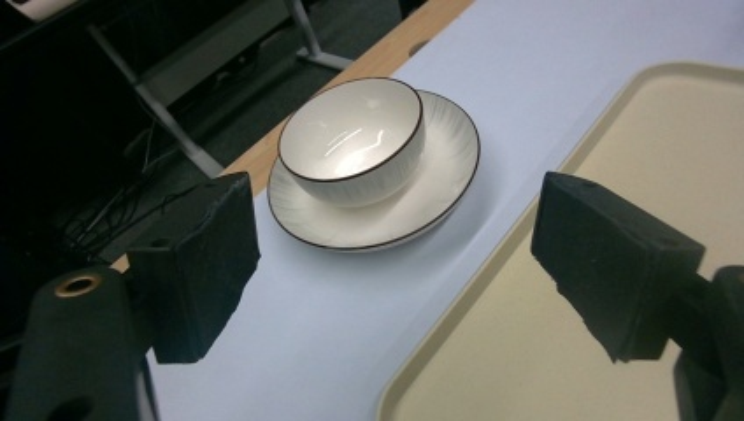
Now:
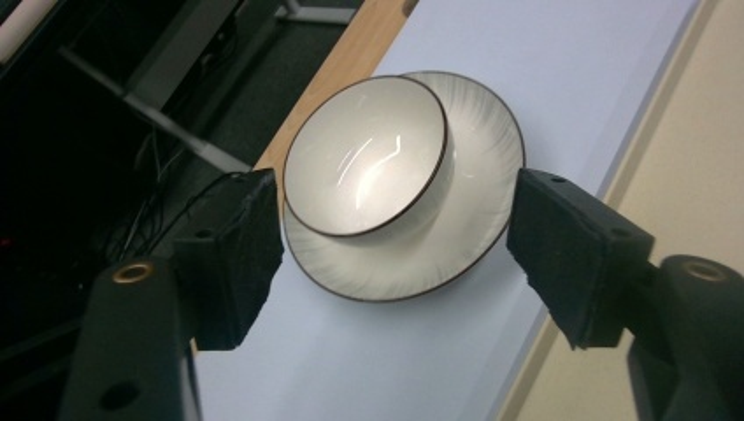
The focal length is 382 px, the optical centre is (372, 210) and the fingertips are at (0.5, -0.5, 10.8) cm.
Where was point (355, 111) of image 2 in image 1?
[352, 103]
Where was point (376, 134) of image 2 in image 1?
[365, 126]
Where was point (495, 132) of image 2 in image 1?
[461, 144]
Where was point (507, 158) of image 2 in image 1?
[465, 163]
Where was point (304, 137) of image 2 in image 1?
[303, 113]
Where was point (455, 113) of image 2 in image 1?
[433, 125]
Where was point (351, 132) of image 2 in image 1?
[345, 119]
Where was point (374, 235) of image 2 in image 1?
[347, 186]
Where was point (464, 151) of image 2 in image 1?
[433, 154]
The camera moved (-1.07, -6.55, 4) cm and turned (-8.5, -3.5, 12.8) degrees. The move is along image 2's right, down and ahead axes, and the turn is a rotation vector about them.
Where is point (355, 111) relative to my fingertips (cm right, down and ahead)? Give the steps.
Match in image 1: (352, 103)
Lens distortion: small
With the camera's turn undone = (352, 103) rotated by (8.5, 3.5, -12.8) degrees = (344, 45)
Shift in y = 45 - 111 = -66 px
Pixels from centre = 45 - 210 = -165 px
Depth = (focal length * move down - pixels from centre * move ahead) / shift = (382 * (-6.55) - (-165) * 4) / (-66) = (-2502.1 - (-660)) / (-66) = -1842.1 / (-66) = 27.9 cm
Right of the camera = (x - centre x) * depth / focal length = (355 - 372) * 27.9 / 382 = -1.2 cm
Down from the camera = (y - centre y) * depth / focal length = (111 - 210) * 27.9 / 382 = -7.2 cm
Offset = (right, down, depth) - fingertips = (-1.2, -7.2, 27.9) - (0.5, -0.5, 10.8) = (-1.7, -6.7, 17.1) cm
Is that point where the fingertips would close? no
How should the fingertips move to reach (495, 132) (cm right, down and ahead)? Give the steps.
Match in image 1: (461, 144)
Lens distortion: small
With the camera's turn undone = (461, 144) rotated by (8.5, 3.5, -12.8) degrees = (466, 60)
Shift in y = 60 - 132 = -72 px
Pixels from centre = 60 - 210 = -150 px
Depth = (focal length * move down - pixels from centre * move ahead) / shift = (382 * (-6.55) - (-150) * 4) / (-72) = (-2502.1 - (-600)) / (-72) = -1902.1 / (-72) = 26.4 cm
Right of the camera = (x - centre x) * depth / focal length = (495 - 372) * 26.4 / 382 = 8.5 cm
Down from the camera = (y - centre y) * depth / focal length = (132 - 210) * 26.4 / 382 = -5.4 cm
Offset = (right, down, depth) - fingertips = (8.5, -5.4, 26.4) - (0.5, -0.5, 10.8) = (8.0, -4.9, 15.6) cm
Is that point where the fingertips would close? no
